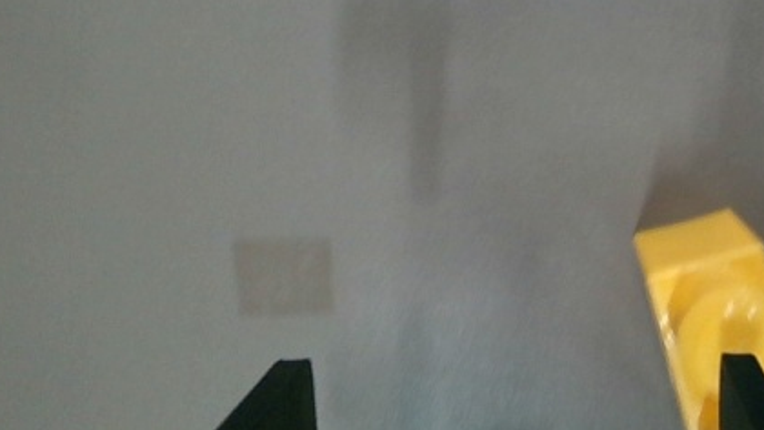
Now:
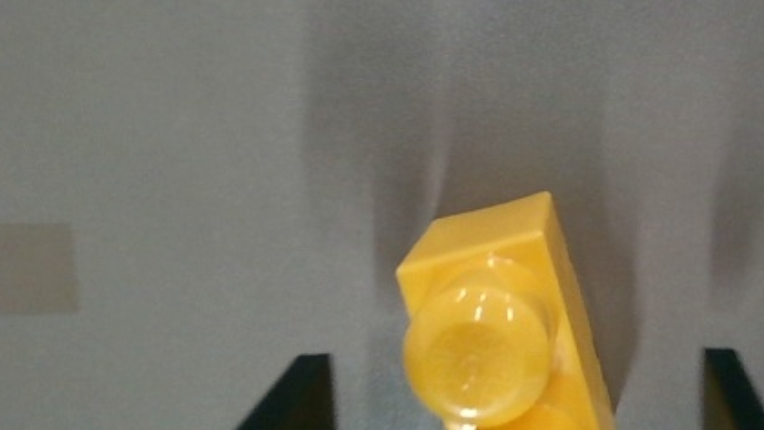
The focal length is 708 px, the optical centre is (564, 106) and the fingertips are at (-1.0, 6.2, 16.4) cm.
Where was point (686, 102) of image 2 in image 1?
out of view
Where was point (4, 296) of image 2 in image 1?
[272, 298]
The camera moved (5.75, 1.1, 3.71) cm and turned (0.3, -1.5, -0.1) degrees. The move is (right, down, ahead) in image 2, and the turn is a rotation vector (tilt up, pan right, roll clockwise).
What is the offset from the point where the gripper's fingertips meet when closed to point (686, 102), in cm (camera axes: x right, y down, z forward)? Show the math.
Same point in image 1: out of view, so can't triangulate
Estimated depth ≈ 16.7 cm
Right of the camera = (x - centre x) * depth / focal length = (686 - 564) * 16.7 / 708 = 2.9 cm
Down from the camera = (y - centre y) * depth / focal length = (102 - 106) * 16.7 / 708 = -0.1 cm
Offset = (right, down, depth) - fingertips = (2.9, -0.1, 16.7) - (-1.0, 6.2, 16.4) = (3.9, -6.3, 0.3) cm
If I closed now, would that point be between the fingertips? no
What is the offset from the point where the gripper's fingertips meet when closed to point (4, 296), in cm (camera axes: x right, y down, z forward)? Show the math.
Same point in image 1: (272, 298)
Lens distortion: small
Without the rotation = (272, 298) rotated by (-0.3, 1.5, 0.1) degrees = (293, 299)
Parallax in x = 293 - 4 = 289 px
Pixels from centre = 293 - 564 = -271 px
Depth = (focal length * move right - pixels from centre * move ahead) / parallax = (708 * 5.75 - (-271) * 3.71) / 289 = (4071 - (-1005.41)) / 289 = 5076.41 / 289 = 17.6 cm
Right of the camera ≈ -14.1 cm
Down from the camera ≈ 4.8 cm
Offset = (right, down, depth) - fingertips = (-14.1, 4.8, 17.6) - (-1.0, 6.2, 16.4) = (-13.1, -1.4, 1.2) cm
If I closed now, would that point be between the fingertips? no
